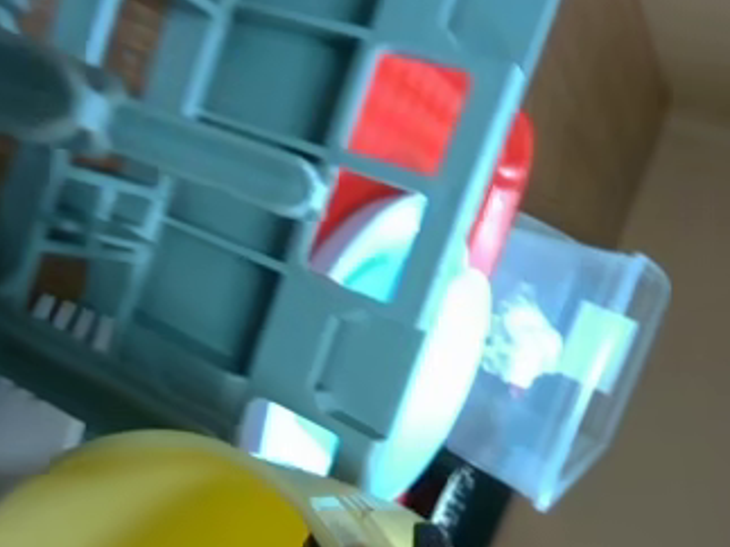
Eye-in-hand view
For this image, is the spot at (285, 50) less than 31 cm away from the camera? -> yes
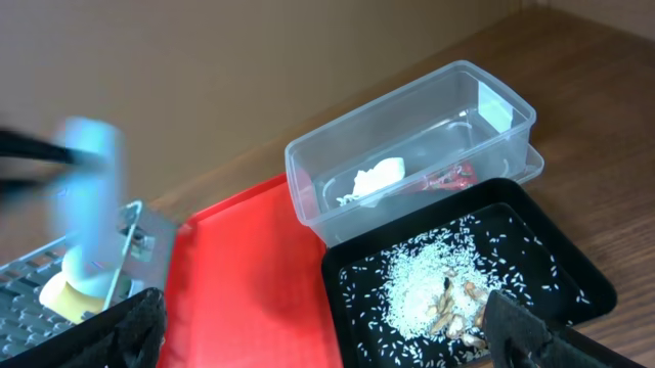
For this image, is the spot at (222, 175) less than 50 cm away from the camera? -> no
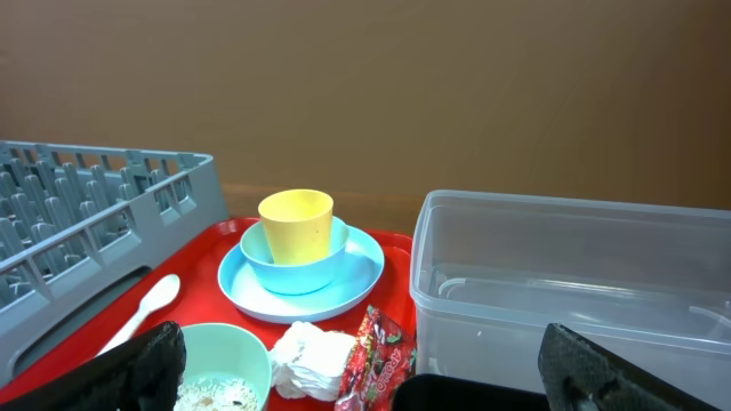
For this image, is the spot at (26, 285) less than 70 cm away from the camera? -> yes
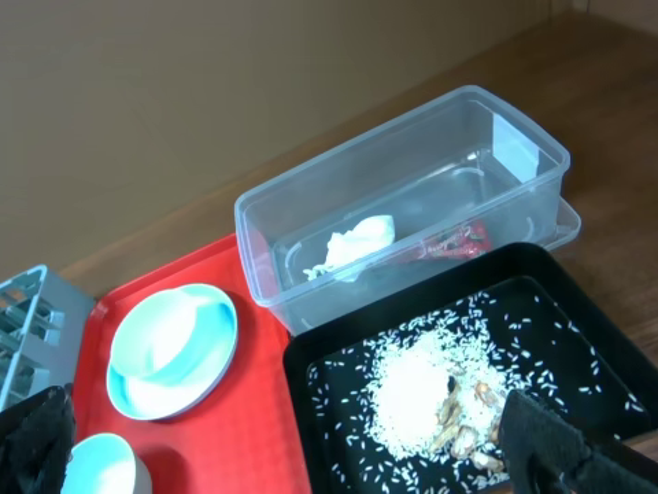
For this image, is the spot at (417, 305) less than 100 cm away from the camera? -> yes
